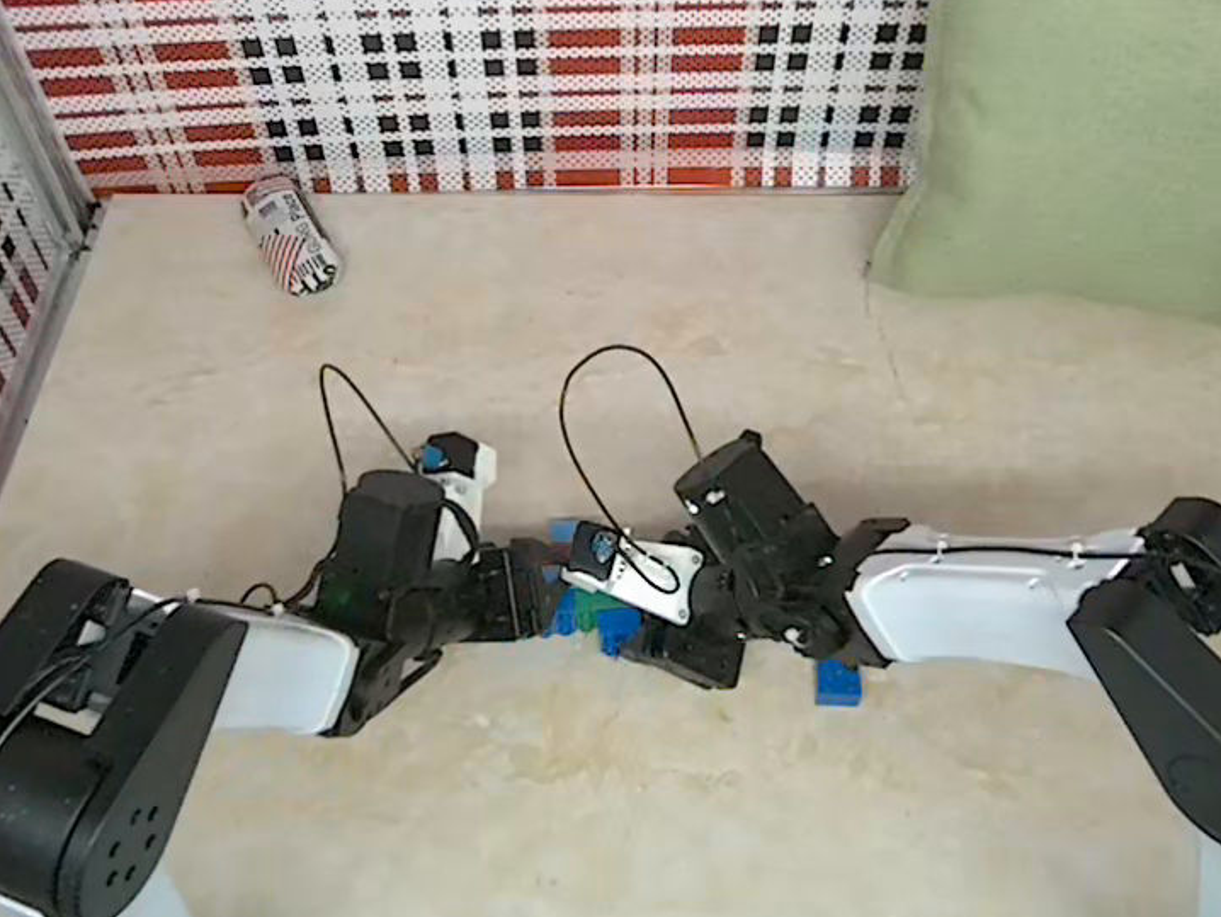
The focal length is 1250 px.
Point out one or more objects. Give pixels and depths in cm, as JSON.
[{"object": "metal can", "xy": [301, 256], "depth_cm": 115.7}, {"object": "green pillow", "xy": [1123, 51], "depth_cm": 98.6}]
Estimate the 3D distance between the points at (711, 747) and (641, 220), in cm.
54.6
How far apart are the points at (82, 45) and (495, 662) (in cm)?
66.7
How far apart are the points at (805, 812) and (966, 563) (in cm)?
32.5
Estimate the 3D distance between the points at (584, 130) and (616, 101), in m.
0.05
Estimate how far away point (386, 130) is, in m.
1.24
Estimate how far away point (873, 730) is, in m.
0.90
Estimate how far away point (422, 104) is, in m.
1.21
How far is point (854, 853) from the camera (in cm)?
85.2
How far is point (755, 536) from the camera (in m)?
0.76
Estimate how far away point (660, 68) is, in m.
1.19
